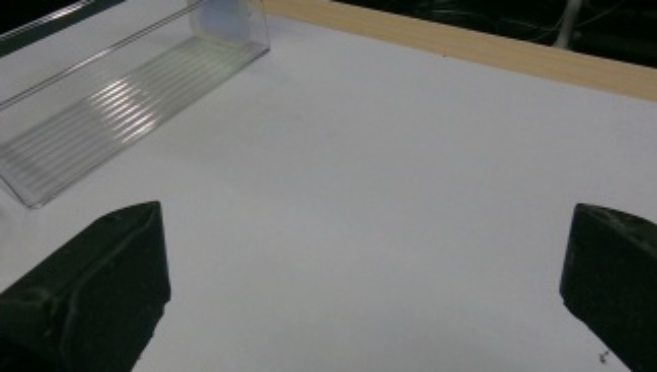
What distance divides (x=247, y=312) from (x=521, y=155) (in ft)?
0.669

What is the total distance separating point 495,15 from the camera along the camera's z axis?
1.731m

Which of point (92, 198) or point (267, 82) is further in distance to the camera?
point (267, 82)

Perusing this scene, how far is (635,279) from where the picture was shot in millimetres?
74

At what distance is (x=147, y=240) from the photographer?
7.9 cm

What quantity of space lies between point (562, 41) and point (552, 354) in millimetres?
1586

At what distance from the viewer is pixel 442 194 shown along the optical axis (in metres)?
0.278

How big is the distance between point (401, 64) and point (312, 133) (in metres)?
0.118

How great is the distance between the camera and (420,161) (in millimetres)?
301

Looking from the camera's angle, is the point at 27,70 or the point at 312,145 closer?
the point at 312,145

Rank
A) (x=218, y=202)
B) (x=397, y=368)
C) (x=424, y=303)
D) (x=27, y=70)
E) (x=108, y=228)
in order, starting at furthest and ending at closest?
1. (x=27, y=70)
2. (x=218, y=202)
3. (x=424, y=303)
4. (x=397, y=368)
5. (x=108, y=228)

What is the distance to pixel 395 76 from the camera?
1.247ft

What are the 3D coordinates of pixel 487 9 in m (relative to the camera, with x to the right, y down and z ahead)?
(0.631, -0.704, 1.767)

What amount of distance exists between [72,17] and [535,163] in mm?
370

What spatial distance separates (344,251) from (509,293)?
90 mm

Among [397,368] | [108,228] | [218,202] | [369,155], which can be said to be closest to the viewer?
[108,228]

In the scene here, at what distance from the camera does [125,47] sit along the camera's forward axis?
1.008 ft

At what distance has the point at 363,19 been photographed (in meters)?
0.505

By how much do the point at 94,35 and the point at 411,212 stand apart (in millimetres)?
310

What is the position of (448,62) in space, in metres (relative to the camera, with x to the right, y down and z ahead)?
(0.105, -0.108, 0.389)

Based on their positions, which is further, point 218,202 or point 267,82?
point 267,82

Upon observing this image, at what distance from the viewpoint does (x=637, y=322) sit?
0.243 ft

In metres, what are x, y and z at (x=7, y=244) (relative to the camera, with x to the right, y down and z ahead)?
(-0.202, 0.037, 0.274)
